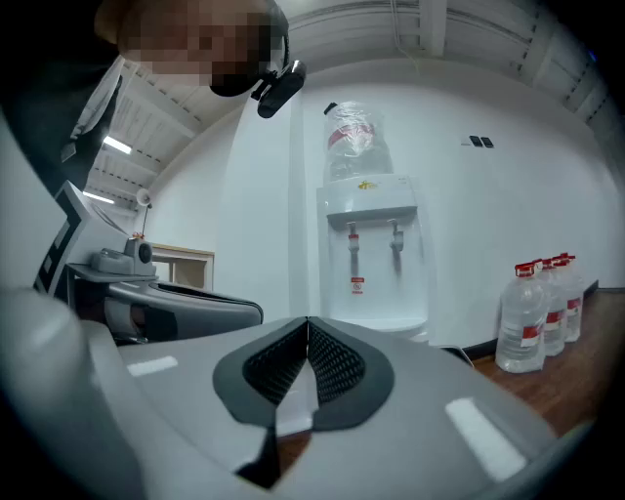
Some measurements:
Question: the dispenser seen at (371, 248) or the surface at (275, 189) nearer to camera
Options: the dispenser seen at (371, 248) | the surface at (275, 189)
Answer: the dispenser seen at (371, 248)

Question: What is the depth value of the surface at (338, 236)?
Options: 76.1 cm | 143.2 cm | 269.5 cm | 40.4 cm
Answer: 40.4 cm

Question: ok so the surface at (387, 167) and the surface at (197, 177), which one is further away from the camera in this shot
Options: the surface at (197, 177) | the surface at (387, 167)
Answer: the surface at (197, 177)

